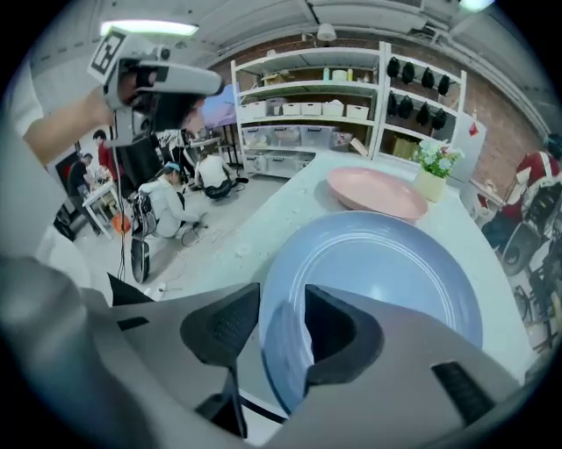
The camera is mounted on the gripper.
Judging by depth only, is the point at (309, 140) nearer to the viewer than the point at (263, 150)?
Yes.

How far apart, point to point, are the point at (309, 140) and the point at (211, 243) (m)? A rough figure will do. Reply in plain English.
It comes to 1.8 meters.

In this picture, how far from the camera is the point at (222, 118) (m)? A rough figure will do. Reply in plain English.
2.1 meters or so.

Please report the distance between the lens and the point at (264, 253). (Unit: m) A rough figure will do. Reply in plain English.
Roughly 0.2 meters.

